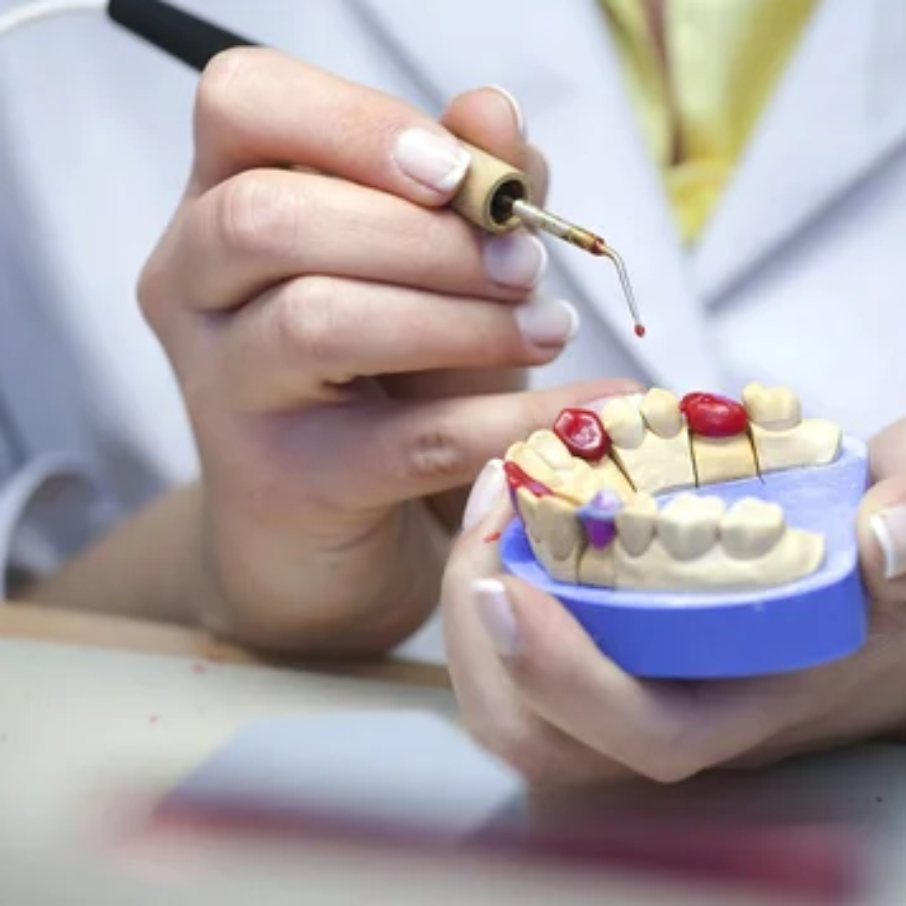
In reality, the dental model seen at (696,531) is 6.5 cm wide.
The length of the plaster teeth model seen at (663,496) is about 6.3 cm.
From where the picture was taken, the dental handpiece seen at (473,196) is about 56.5 cm away.
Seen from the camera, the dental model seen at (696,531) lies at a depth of 48.1 cm.
